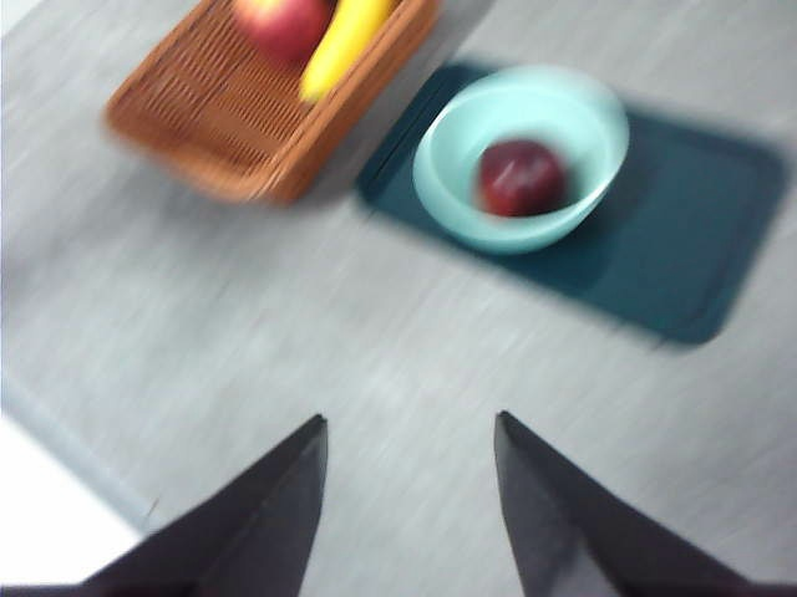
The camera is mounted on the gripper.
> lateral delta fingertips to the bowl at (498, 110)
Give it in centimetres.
Maybe 6.2 cm right.
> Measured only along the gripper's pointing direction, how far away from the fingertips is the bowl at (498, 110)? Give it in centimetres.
About 30.2 cm, forward only.
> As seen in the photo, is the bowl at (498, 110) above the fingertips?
Yes.
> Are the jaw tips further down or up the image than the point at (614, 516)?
The jaw tips are further up in the image.
